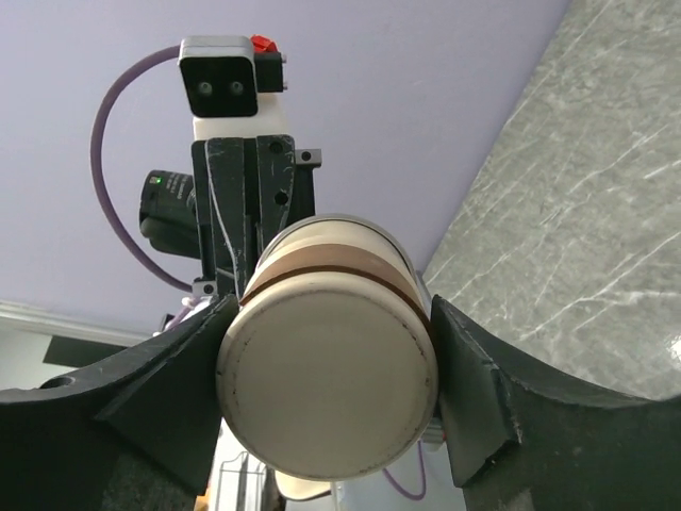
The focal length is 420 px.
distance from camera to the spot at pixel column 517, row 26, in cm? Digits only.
65.7
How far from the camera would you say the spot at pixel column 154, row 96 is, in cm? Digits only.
64.7
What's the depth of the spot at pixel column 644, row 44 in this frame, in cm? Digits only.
48.9
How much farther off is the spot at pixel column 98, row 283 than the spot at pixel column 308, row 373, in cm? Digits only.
69.6
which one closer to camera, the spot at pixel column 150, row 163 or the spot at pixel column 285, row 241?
spot at pixel column 285, row 241
